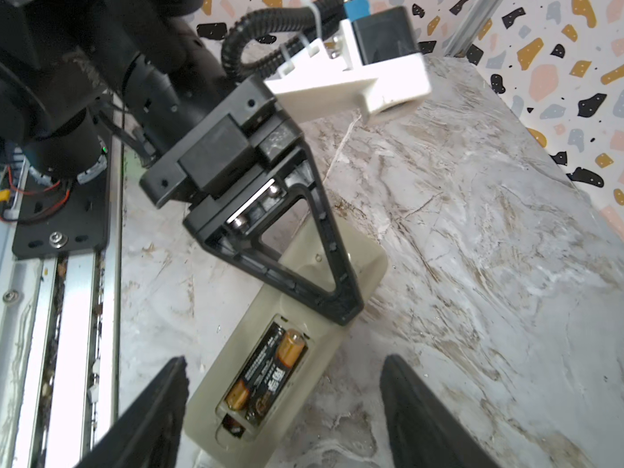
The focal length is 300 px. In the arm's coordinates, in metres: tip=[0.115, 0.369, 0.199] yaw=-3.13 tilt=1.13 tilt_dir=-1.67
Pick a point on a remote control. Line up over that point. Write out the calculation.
Remote control: at (309, 269)
Where the gripper would land: (251, 397)
Offset right in the picture: about 0.021 m
Offset up in the picture: about 0.049 m
Picture right, in the arm's axes = (cos(yaw), sin(yaw)) = (cos(-3.13), sin(-3.13)) = (-1.000, -0.012)
Picture up, in the arm's axes = (-sin(yaw), cos(yaw)) = (0.012, -1.000)
Move = offset right * picture right + offset up * picture up = 0.021 * (-1.000, -0.012) + 0.049 * (0.012, -1.000) = (-0.020, -0.049) m
New position = tip + move = (0.115, 0.369) + (-0.020, -0.049) = (0.095, 0.320) m
Length of the move = sqrt((-0.020)^2 + (-0.049)^2) = 0.053 m
Lined up before moving (within 0.02 m)? 0.053 >= 0.02, so no
